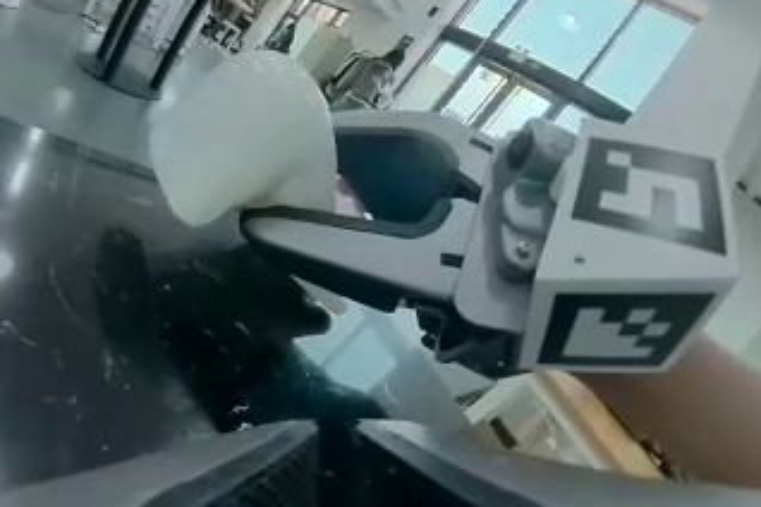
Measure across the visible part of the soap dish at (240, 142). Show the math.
Real size ~ 7.9 cm
Opposite edges: (150, 148), (332, 124)
Size in pixels = sqrt((332 - 150)**2 + (148 - 124)**2) = 184 px
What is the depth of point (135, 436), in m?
0.098
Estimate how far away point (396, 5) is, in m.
5.380
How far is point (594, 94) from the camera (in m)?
3.474
